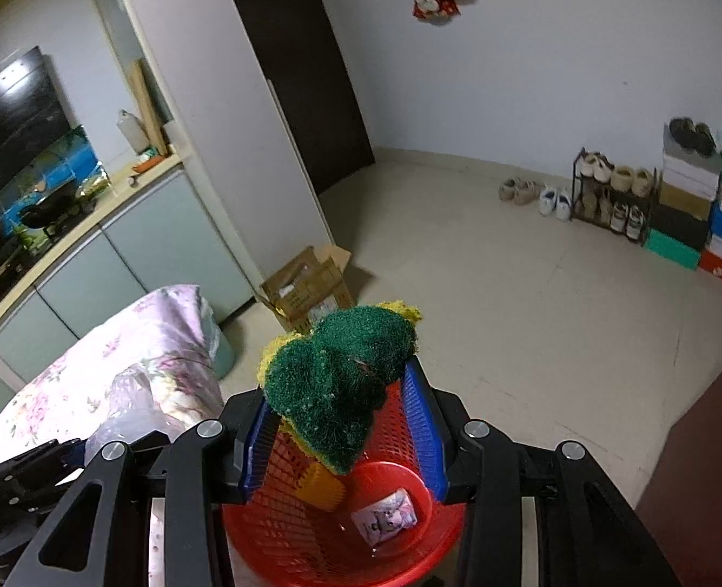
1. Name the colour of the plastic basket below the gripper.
The basket is red.
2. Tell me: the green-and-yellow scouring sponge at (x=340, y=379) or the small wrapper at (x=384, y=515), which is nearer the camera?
green-and-yellow scouring sponge
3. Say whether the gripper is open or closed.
Closed around an object
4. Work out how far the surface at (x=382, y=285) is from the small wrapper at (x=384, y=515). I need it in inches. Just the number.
43.4
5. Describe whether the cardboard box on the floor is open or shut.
The cardboard box is open, with its flaps up.
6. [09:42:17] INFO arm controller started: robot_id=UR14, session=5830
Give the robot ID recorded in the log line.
UR14
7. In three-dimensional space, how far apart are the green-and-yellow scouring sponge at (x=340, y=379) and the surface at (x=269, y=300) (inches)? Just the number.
44.4
